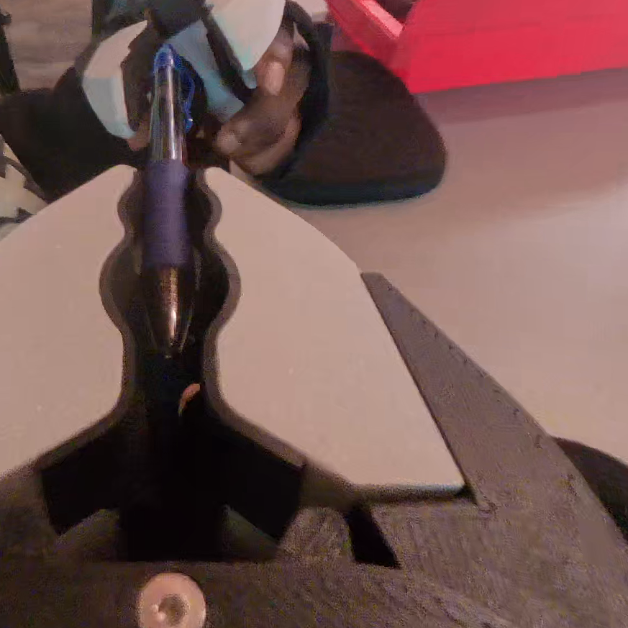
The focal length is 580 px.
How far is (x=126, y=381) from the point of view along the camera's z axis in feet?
0.244

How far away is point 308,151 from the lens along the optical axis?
370 mm

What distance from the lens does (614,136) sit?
436 millimetres

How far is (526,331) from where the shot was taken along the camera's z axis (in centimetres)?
31.5

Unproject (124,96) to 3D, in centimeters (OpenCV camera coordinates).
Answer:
(-6.0, -6.9, 16.7)

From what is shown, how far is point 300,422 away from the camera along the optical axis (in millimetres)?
76

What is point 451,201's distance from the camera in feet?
1.237

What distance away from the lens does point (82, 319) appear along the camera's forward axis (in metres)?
0.081

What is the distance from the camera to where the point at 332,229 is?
1.148 feet

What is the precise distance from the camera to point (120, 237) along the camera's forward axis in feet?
0.315
